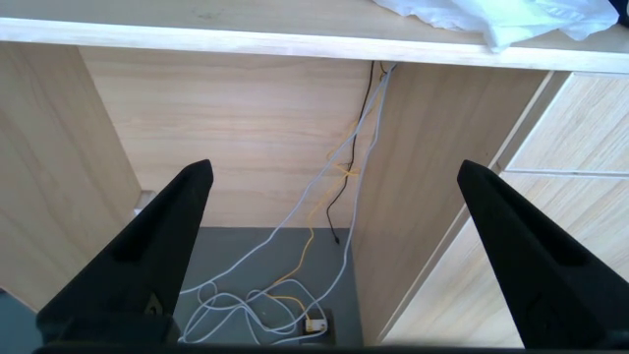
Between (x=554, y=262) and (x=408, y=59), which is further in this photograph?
(x=408, y=59)

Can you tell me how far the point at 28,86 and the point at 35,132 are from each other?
9.0 cm

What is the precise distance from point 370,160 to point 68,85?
78.8cm

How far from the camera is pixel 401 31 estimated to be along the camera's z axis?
27.3 cm

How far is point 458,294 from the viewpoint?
64.7cm

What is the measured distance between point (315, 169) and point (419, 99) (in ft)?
1.623

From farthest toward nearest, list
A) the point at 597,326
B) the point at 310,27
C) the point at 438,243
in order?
the point at 438,243 > the point at 310,27 > the point at 597,326

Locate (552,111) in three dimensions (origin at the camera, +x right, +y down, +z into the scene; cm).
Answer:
(22.8, -7.0, 32.0)

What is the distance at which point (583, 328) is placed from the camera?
0.237 feet

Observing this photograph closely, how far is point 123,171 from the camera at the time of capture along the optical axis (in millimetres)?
1001

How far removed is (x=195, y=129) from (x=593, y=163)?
896mm

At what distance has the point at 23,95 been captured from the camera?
2.097ft

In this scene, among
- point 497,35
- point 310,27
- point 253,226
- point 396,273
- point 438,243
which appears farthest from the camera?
point 253,226

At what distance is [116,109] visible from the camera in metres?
0.904

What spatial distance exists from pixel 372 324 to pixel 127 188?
33.33 inches

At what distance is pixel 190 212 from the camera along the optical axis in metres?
0.110

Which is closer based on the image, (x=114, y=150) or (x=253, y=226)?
(x=114, y=150)

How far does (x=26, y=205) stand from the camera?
0.649 meters

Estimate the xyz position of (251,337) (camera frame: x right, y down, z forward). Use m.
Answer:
(-0.206, 0.488, 1.059)

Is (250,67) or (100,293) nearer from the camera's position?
(100,293)

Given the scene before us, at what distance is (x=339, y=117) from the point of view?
0.940 metres

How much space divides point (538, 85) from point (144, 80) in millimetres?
852

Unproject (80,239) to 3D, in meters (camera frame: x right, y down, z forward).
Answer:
(-0.577, 0.134, 0.811)
